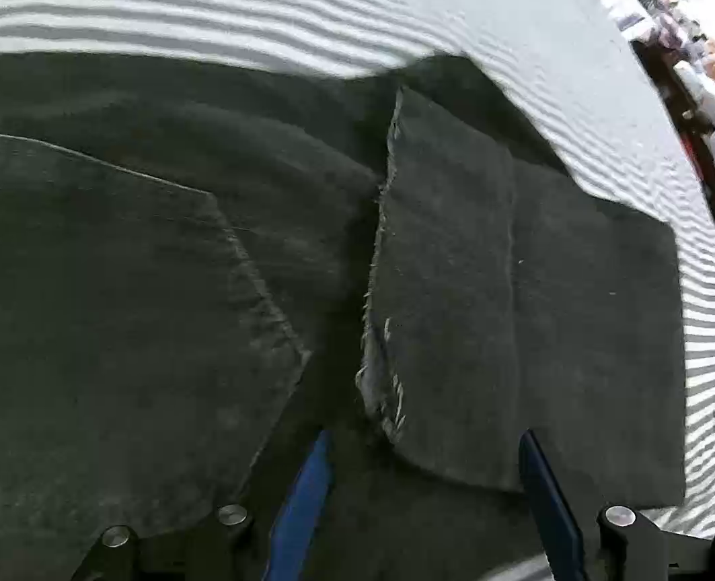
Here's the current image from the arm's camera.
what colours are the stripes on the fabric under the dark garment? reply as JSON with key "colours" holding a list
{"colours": ["grey", "white"]}

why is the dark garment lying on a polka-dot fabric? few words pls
It's striped, not polka-dot.

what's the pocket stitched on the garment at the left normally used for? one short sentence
It's normally used for holding small items like a phone or wallet.

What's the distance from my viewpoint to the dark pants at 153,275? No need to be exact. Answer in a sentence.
The estimated depth of the dark pants at 153,275 from the camera is 0.12 m.

